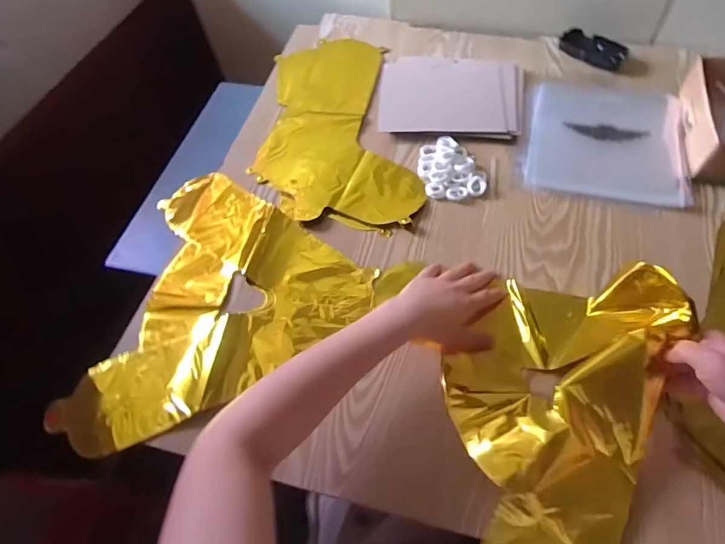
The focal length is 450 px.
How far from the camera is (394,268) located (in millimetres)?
580

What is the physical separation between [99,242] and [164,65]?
57.8 cm

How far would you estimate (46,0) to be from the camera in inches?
38.15

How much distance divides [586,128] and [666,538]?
53.5 cm

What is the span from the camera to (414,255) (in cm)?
58.6

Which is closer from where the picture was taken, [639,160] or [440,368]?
[440,368]

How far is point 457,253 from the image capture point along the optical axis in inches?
22.85

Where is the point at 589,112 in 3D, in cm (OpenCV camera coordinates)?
(34.9, -24.5, 67.8)

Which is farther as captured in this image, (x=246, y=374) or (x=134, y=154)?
(x=134, y=154)

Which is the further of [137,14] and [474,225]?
[137,14]

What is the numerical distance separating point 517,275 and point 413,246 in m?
0.14

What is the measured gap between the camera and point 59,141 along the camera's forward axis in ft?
3.07

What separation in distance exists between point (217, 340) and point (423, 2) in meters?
0.69

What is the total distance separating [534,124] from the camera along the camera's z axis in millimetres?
679

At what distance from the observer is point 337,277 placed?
1.948ft

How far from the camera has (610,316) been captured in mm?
495

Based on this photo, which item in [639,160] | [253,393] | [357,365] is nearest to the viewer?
[253,393]

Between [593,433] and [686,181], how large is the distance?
402mm

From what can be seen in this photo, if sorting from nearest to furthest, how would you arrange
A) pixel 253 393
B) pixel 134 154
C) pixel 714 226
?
pixel 253 393 < pixel 714 226 < pixel 134 154

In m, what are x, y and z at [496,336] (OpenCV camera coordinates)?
(0.156, 0.076, 0.518)

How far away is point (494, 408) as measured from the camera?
0.47 meters

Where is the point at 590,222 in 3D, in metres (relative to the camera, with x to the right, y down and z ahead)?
(0.304, -0.066, 0.589)

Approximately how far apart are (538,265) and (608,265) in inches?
3.36
